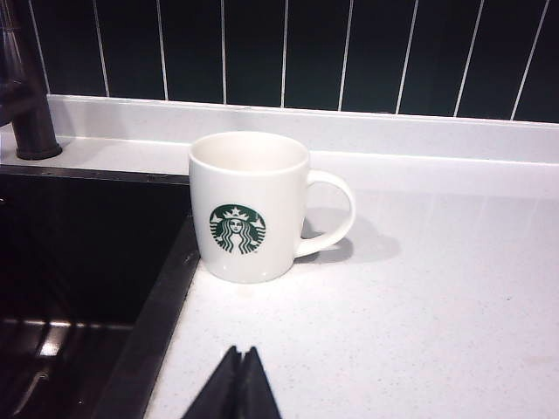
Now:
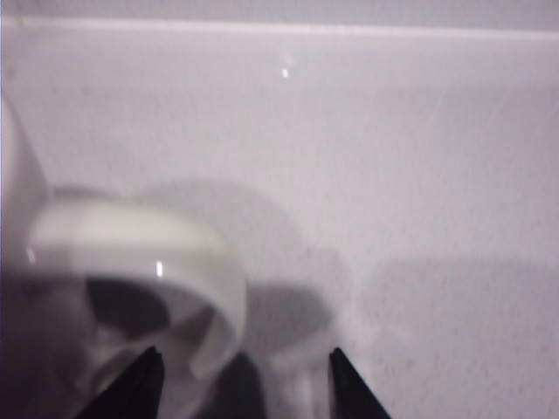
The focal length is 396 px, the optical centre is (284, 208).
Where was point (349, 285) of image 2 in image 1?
[400, 247]
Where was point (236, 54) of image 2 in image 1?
[347, 163]
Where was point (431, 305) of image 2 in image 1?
[440, 257]
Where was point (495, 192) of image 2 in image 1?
[490, 226]
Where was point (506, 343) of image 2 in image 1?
[477, 273]
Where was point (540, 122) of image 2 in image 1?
[532, 202]
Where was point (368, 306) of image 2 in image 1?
[408, 253]
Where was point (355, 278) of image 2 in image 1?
[403, 245]
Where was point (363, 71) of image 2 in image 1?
[420, 174]
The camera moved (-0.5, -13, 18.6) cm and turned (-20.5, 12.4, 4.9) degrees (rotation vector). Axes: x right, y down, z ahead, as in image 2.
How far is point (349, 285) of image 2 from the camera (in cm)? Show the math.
Same point in image 1: (400, 247)
Lens distortion: small
With the camera's turn undone = (400, 247) rotated by (20.5, -12.4, -4.9) degrees = (309, 97)
Disparity in y = 97 - 285 = -188 px
Pixels from centre = 97 - 208 = -111 px
Depth = (focal length × move down - pixels from centre × move ahead) / disparity = (396 × (-13) - (-111) × 18.6) / (-188) = (-5148 - (-2064.6)) / (-188) = -3083.4 / (-188) = 16.4 cm
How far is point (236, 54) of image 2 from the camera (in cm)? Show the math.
Same point in image 1: (347, 163)
Lens distortion: small
With the camera's turn undone = (347, 163) rotated by (20.5, -12.4, -4.9) degrees = (251, 5)
Disparity in y = 5 - 54 = -49 px
Pixels from centre = 5 - 208 = -203 px
Depth = (focal length × move down - pixels from centre × move ahead) / disparity = (396 × (-13) - (-203) × 18.6) / (-49) = (-5148 - (-3775.8)) / (-49) = -1372.2 / (-49) = 28.0 cm
